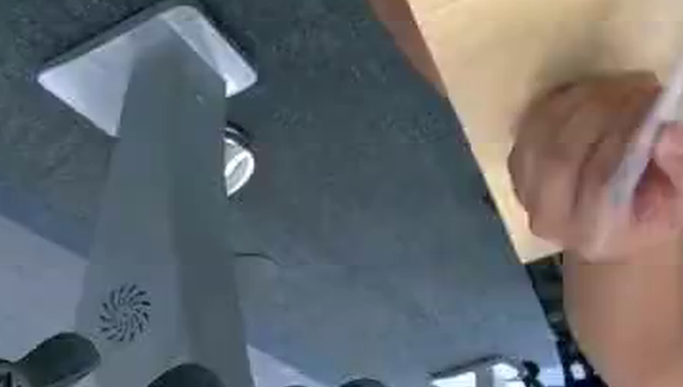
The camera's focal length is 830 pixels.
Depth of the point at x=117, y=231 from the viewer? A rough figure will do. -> 1.3 meters
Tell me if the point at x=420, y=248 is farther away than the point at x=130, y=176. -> yes
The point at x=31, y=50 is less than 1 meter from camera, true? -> no
